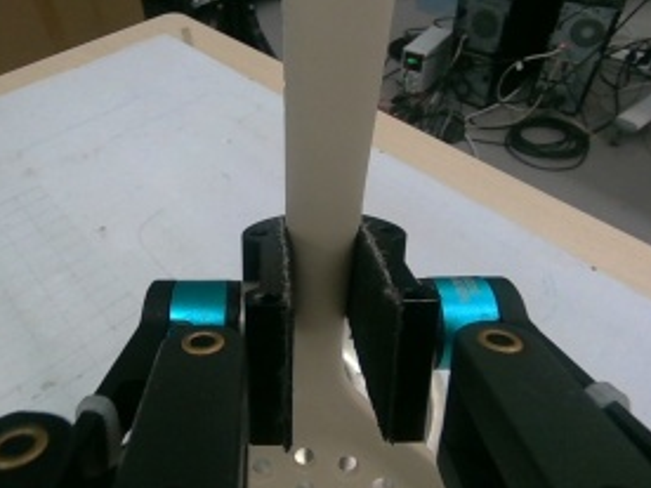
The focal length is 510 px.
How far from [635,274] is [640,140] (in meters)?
1.414

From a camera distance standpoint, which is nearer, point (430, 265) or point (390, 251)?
point (390, 251)

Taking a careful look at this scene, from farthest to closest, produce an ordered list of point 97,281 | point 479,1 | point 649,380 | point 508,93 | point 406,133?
point 508,93 > point 479,1 > point 406,133 > point 97,281 > point 649,380

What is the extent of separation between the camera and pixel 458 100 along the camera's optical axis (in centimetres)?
175.0

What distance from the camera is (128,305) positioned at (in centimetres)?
36.0

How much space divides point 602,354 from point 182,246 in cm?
30.1

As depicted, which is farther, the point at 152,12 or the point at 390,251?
the point at 152,12

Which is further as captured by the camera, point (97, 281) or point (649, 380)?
point (97, 281)

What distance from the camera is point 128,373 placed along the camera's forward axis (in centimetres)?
7.0

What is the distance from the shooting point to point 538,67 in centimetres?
163.6

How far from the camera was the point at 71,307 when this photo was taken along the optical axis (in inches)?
14.09

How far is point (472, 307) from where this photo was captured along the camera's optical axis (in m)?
0.081

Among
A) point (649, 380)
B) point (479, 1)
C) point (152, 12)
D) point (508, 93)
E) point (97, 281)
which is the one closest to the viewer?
point (649, 380)

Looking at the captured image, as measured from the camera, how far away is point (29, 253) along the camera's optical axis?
1.296 feet

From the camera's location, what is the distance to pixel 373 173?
468 millimetres

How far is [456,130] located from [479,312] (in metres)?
1.632

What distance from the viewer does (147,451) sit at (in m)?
0.048

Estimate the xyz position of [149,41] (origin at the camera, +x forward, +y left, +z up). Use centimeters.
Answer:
(67.0, 23.8, 27.6)

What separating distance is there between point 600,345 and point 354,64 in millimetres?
330

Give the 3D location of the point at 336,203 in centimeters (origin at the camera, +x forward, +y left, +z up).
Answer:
(9.4, -0.2, 0.7)

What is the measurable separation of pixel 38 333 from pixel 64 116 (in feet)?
0.975

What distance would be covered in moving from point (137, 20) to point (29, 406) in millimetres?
2000

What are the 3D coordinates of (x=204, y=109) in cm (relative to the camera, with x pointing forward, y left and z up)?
(54.4, 13.2, 14.6)
